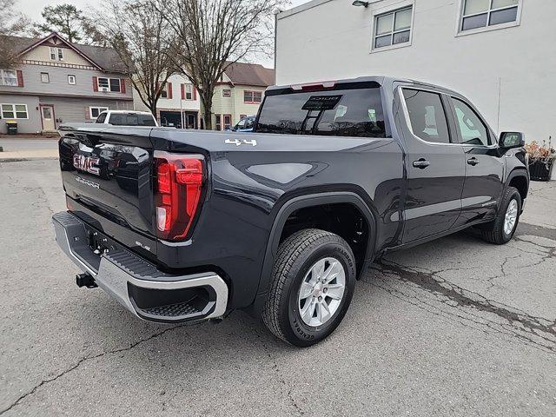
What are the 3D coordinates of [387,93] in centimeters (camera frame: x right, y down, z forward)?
(92, -96, 328)

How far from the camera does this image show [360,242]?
317 centimetres

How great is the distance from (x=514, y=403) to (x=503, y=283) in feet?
6.48

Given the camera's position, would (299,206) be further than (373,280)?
No

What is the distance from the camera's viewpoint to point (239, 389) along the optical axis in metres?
2.35

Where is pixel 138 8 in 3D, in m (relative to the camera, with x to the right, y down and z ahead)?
(-7.83, -11.24, 22.03)

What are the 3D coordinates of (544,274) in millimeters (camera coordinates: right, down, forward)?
(2858, 713, 4211)

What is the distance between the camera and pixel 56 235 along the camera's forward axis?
307 cm

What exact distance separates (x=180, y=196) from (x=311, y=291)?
120 centimetres

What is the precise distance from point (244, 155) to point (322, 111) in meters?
1.66

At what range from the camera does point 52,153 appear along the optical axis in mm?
18188

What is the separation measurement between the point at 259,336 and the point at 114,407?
1.09m

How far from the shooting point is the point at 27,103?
108 feet

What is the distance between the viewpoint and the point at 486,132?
14.9 ft

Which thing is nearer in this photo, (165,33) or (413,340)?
(413,340)

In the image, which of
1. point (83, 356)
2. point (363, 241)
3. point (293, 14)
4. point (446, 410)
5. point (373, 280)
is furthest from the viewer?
point (293, 14)

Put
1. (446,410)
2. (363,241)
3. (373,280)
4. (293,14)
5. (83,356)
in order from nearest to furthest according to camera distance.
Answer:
(446,410) < (83,356) < (363,241) < (373,280) < (293,14)

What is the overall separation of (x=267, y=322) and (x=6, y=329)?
200cm

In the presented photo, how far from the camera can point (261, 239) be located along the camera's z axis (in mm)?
2340

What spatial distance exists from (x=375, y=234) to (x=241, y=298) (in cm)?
130

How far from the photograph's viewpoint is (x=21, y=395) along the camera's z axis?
88.6 inches

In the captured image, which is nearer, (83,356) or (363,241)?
(83,356)

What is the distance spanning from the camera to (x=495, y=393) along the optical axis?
92.2 inches
